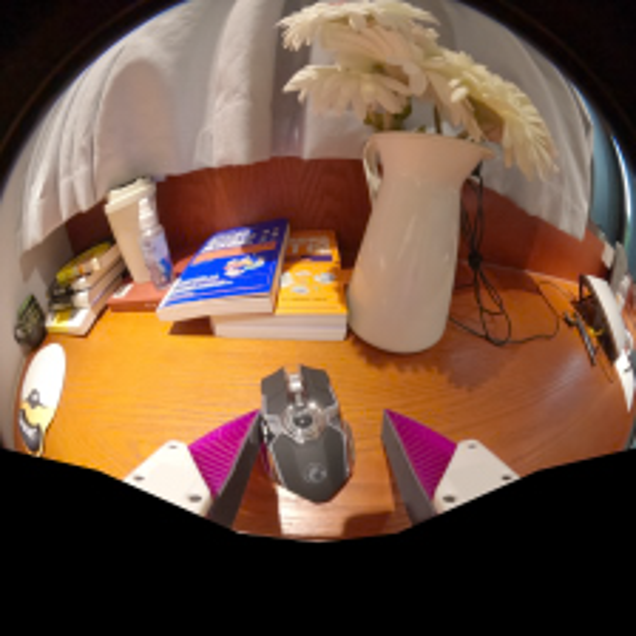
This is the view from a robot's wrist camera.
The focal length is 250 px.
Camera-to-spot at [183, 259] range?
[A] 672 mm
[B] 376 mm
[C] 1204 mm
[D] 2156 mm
[B]
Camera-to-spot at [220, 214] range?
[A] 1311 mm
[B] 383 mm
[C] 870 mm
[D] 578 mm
[B]
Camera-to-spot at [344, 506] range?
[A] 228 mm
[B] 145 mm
[B]
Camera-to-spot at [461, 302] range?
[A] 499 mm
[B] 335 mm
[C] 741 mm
[B]
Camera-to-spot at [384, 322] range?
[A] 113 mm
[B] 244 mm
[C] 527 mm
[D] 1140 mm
[B]
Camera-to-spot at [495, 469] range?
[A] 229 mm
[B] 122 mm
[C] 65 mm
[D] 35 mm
[C]
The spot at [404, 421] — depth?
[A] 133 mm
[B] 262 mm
[A]
